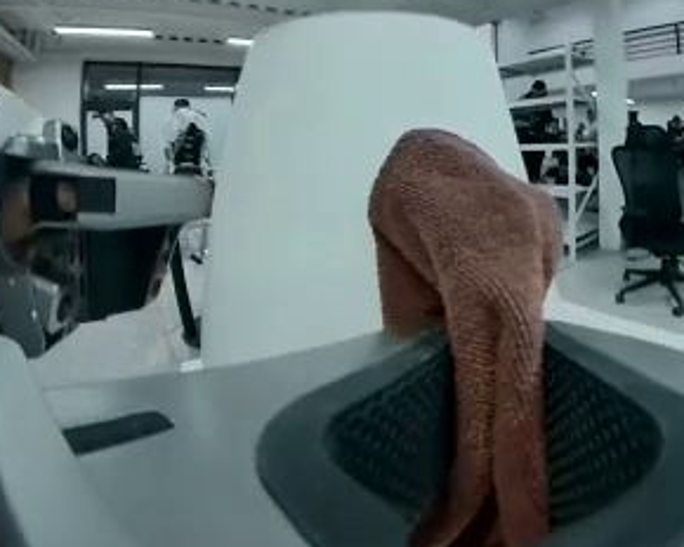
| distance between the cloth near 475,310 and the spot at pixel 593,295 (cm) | 248.9 |
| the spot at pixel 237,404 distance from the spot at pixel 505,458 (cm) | 8.5 |
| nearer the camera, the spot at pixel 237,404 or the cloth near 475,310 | cloth near 475,310 |
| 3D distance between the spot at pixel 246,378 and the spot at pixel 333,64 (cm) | 12.0 |
